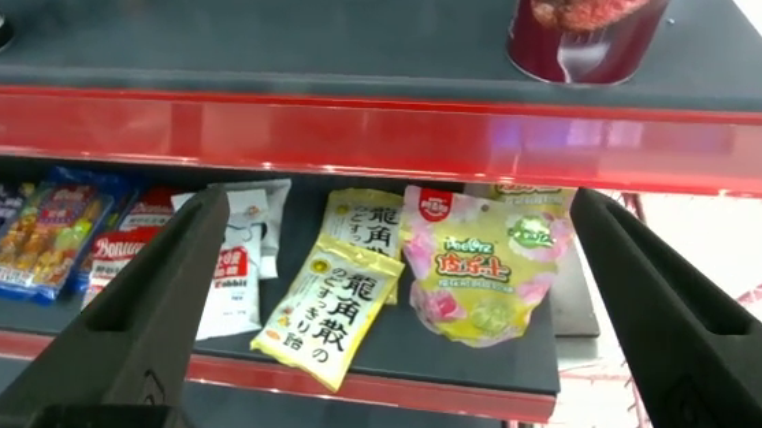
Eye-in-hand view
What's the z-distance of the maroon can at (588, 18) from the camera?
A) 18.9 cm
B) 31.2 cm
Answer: A
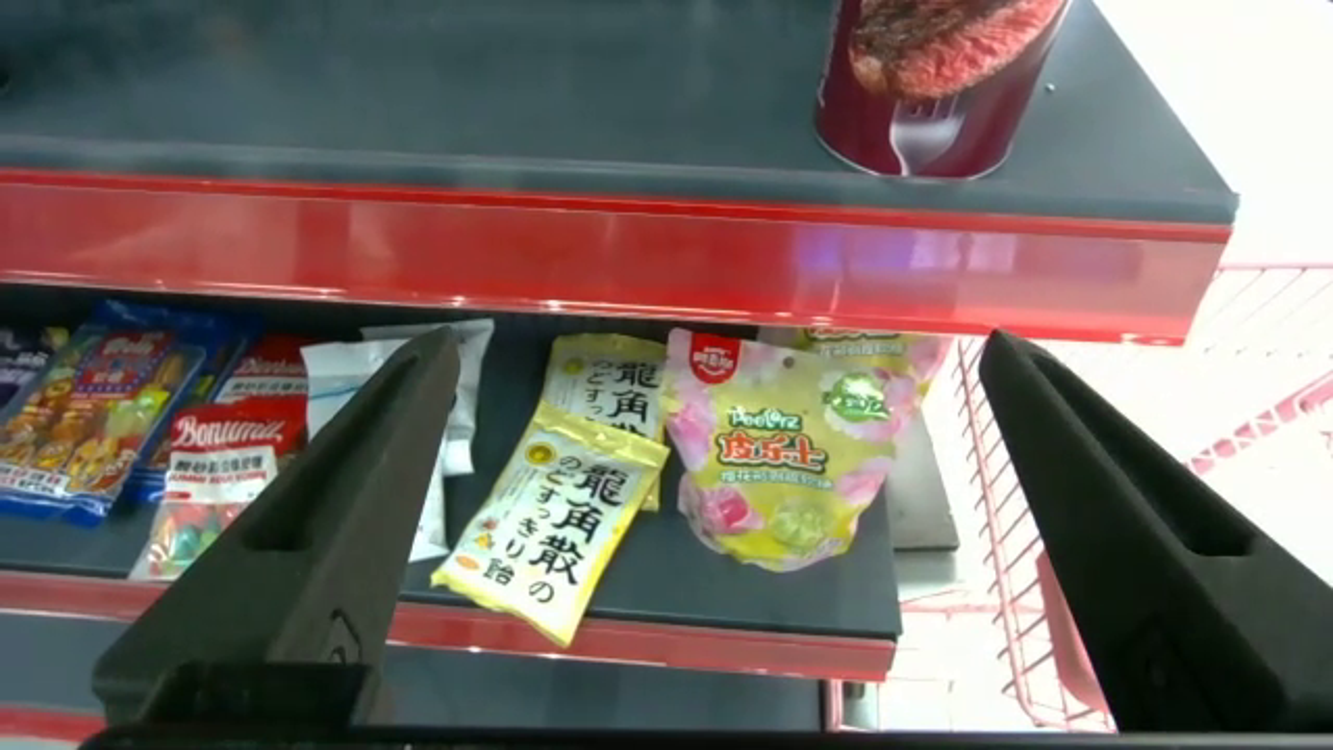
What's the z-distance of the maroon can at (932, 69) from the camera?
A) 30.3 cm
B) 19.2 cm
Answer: B
